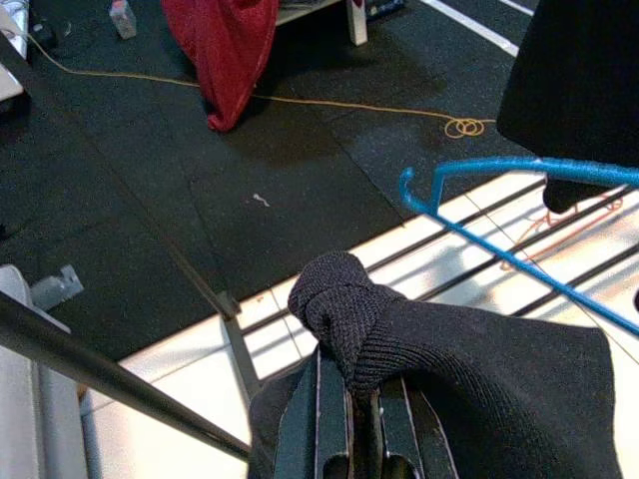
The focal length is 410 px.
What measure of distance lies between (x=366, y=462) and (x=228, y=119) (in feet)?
4.326

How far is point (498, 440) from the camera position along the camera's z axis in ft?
0.273

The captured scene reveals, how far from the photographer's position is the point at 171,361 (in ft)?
3.003

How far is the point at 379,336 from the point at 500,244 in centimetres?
96.6

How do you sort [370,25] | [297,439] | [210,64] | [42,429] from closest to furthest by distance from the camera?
[297,439] < [42,429] < [210,64] < [370,25]

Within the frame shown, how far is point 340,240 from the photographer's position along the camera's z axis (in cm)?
100.9

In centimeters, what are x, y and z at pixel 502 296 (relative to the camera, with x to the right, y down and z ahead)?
(40.0, 11.9, 88.5)

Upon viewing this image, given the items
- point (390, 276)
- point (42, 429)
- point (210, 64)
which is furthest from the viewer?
point (210, 64)

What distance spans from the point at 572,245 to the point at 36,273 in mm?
1366

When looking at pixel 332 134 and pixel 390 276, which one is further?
pixel 332 134

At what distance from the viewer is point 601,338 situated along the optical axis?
11.3 centimetres

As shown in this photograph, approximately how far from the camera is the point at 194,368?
2.951 feet

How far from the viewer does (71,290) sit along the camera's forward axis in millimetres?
1030

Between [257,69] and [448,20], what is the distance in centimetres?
79.2

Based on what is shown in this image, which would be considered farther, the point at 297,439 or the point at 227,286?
the point at 227,286

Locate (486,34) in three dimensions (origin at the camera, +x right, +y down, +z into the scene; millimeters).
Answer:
(582, -736, 1398)

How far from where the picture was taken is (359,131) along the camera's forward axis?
1213 mm

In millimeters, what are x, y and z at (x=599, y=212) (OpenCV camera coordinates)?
(670, -75, 958)

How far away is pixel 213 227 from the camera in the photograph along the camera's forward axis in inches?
42.85

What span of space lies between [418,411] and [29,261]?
4.332ft

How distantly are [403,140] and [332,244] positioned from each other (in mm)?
405

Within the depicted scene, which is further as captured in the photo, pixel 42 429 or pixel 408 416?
pixel 42 429

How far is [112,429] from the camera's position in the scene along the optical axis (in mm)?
860
